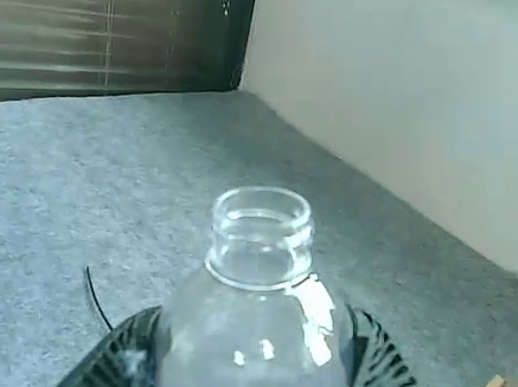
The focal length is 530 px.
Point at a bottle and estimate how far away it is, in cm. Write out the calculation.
Pixel: (254, 336)
Edges: (155, 344), (351, 344)
Span in pixels = 351 − 155 = 196 px
Actual span ≈ 4.2 cm
Distance = focal length × actual span ÷ span in pixels = 530 × 4.2 ÷ 196 = 11.4 cm
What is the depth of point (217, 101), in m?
0.707
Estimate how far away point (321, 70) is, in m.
0.635
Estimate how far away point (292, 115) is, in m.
0.689
